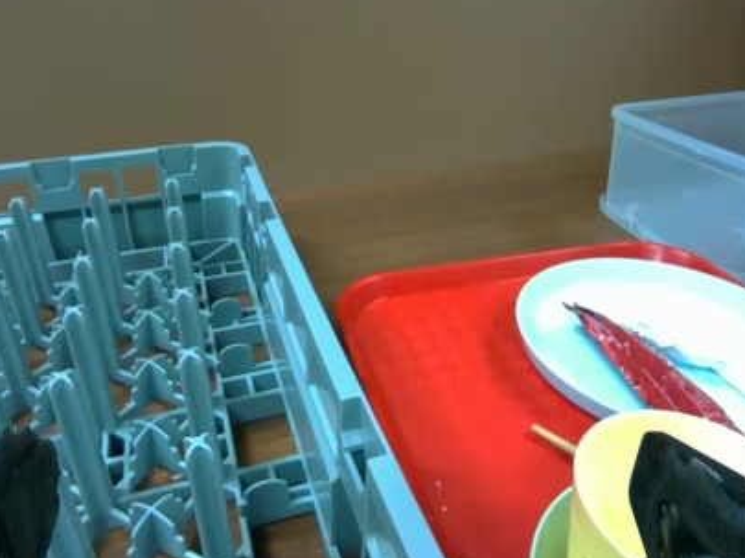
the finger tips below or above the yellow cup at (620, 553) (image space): Above.
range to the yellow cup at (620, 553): 176 mm.
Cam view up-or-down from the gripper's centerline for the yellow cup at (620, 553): Down.
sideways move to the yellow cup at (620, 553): Right: 83 mm.
